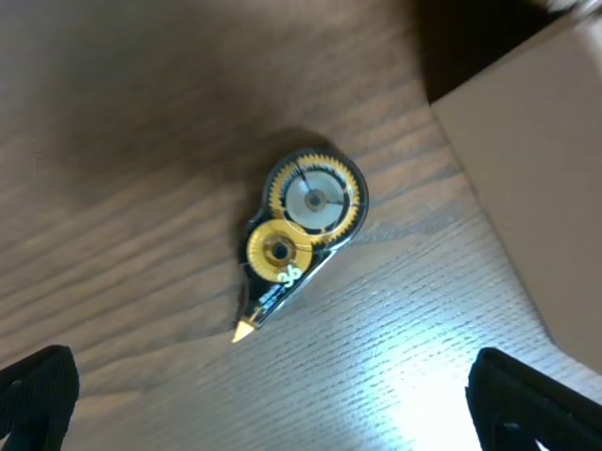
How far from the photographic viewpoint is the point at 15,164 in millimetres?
186

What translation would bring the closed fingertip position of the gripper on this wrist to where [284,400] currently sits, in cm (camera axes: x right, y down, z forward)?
(0.0, 5.3, 10.7)

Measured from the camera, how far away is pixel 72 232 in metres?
0.190

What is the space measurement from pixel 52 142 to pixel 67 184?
0.021 meters

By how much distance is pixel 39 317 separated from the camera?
192 mm

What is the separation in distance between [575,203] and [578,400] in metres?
0.085

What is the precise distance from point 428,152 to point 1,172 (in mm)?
204

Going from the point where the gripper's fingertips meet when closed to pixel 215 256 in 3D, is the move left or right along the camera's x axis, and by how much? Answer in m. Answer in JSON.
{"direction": "left", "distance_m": 0.033}

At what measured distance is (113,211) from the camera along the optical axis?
190 mm

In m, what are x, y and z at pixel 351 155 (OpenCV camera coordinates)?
(0.023, -0.032, 0.192)

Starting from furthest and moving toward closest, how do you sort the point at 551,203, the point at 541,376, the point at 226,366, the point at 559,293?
the point at 226,366
the point at 559,293
the point at 551,203
the point at 541,376

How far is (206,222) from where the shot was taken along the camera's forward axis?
0.192 meters

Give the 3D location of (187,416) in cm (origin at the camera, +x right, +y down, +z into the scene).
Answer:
(-5.7, 9.6, 20.0)

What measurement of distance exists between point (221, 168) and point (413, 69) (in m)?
0.099

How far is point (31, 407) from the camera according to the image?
75 mm

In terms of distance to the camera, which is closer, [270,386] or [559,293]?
[559,293]

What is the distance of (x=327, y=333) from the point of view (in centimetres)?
19.9

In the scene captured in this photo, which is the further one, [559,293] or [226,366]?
[226,366]

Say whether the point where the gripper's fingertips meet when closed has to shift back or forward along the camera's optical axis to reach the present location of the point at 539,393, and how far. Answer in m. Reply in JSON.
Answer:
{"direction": "back", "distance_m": 0.020}

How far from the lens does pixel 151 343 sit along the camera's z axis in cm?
19.6

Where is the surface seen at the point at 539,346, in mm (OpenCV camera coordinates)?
(115, 59, 205)

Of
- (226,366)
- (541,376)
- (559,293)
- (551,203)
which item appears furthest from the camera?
(226,366)

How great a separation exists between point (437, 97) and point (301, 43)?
6.7 centimetres

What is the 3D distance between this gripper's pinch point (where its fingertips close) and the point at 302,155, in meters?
0.107

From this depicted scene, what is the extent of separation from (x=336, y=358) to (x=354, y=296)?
3.2 centimetres

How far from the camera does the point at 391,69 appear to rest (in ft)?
0.623
